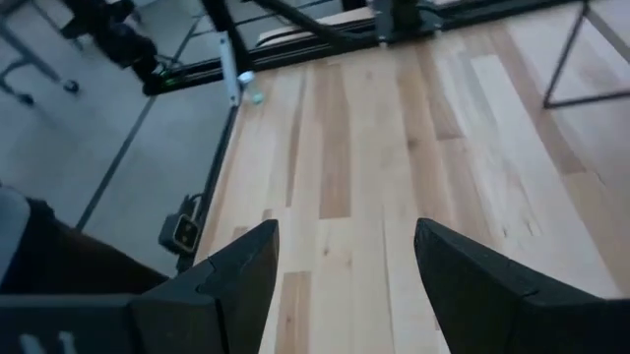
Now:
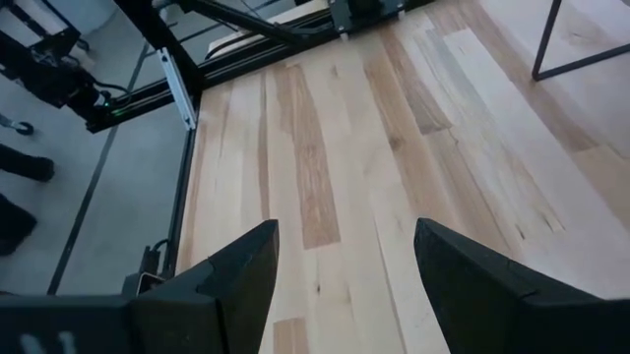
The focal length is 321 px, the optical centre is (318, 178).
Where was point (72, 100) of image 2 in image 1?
[135, 65]
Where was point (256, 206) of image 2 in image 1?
[283, 179]
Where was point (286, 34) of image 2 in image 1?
[333, 36]
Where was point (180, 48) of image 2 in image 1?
[235, 33]
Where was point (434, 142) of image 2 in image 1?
[446, 148]
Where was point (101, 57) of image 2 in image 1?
[151, 30]
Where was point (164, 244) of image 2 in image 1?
[199, 197]
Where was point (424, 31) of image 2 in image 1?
[456, 52]
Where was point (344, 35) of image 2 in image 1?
[383, 44]
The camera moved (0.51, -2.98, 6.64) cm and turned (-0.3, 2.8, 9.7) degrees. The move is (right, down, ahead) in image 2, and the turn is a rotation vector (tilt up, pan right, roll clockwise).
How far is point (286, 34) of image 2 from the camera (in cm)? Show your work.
Match in image 1: (333, 36)
Lens distortion: small
With the camera's turn undone = (333, 36) rotated by (0.3, -2.8, -9.7) degrees = (293, 35)
Shift in x = 293 − 286 = 7 px, too small to triangulate
Depth by eye ≈ 59.4 cm
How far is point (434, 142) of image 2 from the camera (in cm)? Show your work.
Match in image 1: (446, 148)
Lens distortion: small
With the camera's turn undone = (446, 148) rotated by (0.3, -2.8, -9.7) degrees = (421, 127)
Shift in y = 127 − 142 = -15 px
Pixels from centre = 127 − 178 = -51 px
Depth = (focal length × move down − pixels from centre × move ahead) ÷ shift = (321 × (-2.98) − (-51) × 6.64) ÷ (-15) = (-956.58 − (-338.64)) ÷ (-15) = -617.94 ÷ (-15) = 41.2 cm
